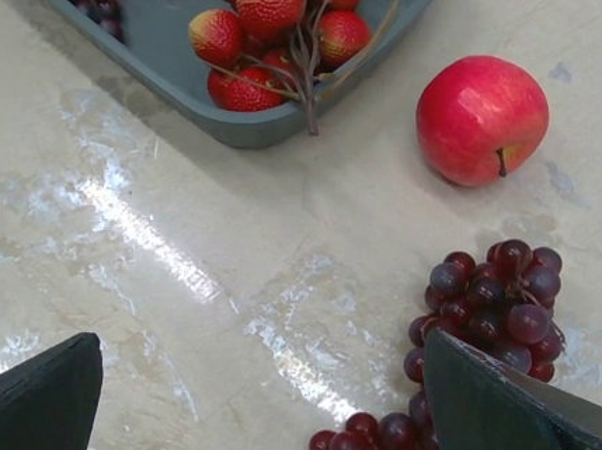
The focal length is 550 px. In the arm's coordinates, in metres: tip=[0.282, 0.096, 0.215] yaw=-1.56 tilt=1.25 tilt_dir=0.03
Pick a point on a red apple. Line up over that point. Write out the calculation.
Red apple: at (484, 107)
Going straight down, the gripper lands at: (278, 426)
Offset right in the image ≈ 0.124 m
Offset up in the image ≈ 0.174 m
Image right, in the arm's axes = (cos(yaw), sin(yaw)) = (cos(-1.56), sin(-1.56)) = (0.011, -1.000)
Image up, in the arm's axes = (-sin(yaw), cos(yaw)) = (1.000, 0.011)
Move = offset right * image right + offset up * image up = 0.124 * (0.011, -1.000) + 0.174 * (1.000, 0.011) = (0.175, -0.122) m
Goal = tip + move = (0.282, 0.096) + (0.175, -0.122) = (0.457, -0.026) m
Length of the move = sqrt(0.175^2 + (-0.122)^2) = 0.213 m
Lined up before moving (within 0.02 m)? 0.213 >= 0.02, so no
